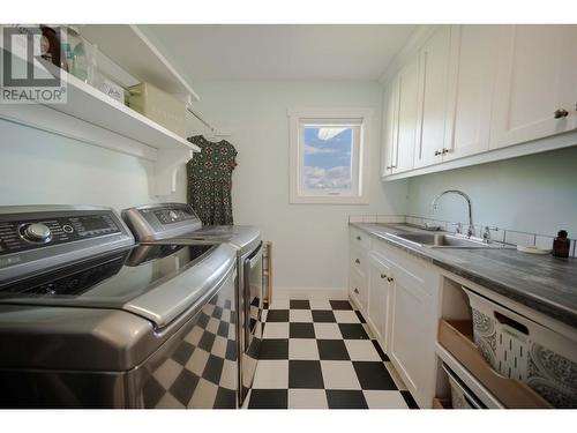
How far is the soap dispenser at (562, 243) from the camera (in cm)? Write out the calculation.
Edge pixels: (563, 229), (560, 257)
True size ≈ 12.5 cm
Apparent size = sqrt((563 - 560)^2 + (257 - 229)^2) = 28 px
Focal length ≈ 240 px
Depth = focal length * true size / apparent size = 240 * 12.5 / 28 = 107.1 cm
